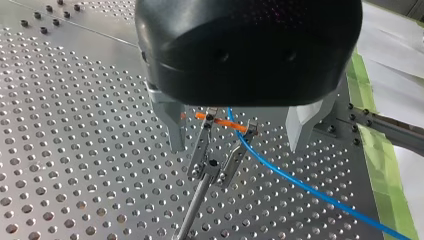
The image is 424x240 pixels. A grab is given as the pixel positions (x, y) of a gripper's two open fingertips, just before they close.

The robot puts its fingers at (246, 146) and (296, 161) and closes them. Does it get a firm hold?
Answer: No

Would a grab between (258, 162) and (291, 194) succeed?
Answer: Yes

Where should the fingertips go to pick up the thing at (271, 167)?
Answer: [[270, 156], [274, 195]]

